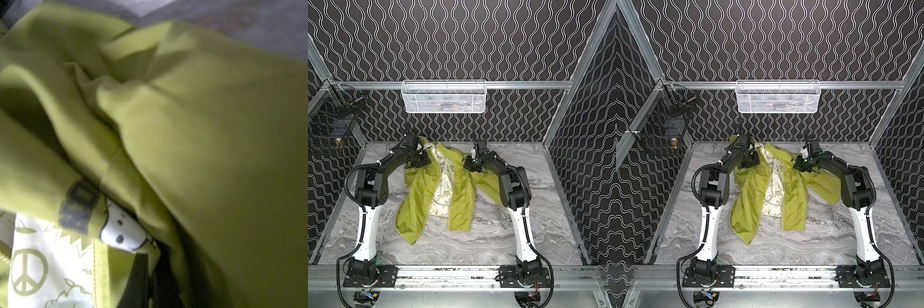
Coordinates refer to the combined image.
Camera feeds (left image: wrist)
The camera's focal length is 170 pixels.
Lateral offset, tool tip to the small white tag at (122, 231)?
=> 0.5 in left, approximately.
